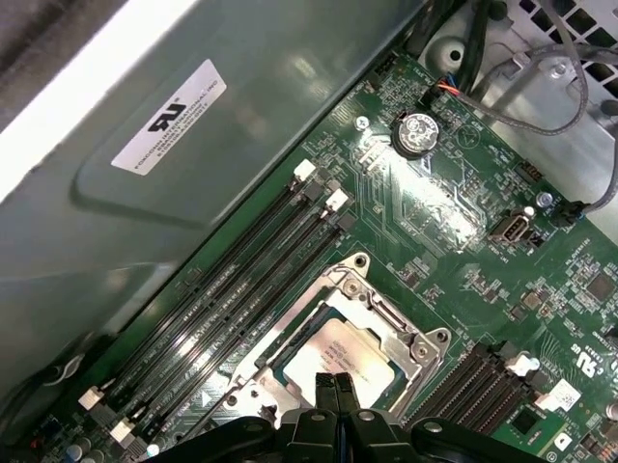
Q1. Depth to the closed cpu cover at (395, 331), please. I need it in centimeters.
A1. 18.6 cm

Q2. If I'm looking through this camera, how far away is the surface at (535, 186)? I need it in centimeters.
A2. 19.5 cm

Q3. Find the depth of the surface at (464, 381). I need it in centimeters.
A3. 18.8 cm

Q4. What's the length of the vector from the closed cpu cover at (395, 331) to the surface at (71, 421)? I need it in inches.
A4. 6.6 in

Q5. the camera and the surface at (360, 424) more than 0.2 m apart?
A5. no

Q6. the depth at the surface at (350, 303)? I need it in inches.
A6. 7.3 in

